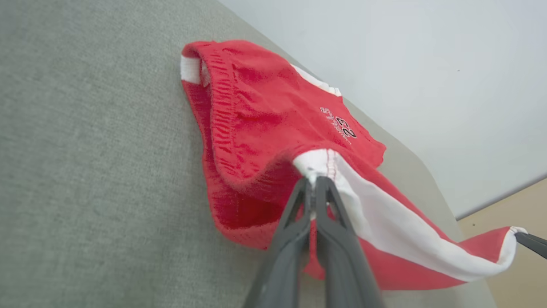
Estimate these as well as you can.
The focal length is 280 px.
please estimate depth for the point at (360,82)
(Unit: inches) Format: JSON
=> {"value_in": 27.6}
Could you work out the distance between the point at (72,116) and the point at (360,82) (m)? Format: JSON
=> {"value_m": 0.653}
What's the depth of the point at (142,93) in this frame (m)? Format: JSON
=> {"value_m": 0.199}
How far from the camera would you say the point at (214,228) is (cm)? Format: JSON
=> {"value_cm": 17.8}
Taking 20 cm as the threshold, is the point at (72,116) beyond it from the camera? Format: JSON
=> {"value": false}
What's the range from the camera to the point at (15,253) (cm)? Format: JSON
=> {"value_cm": 11.9}
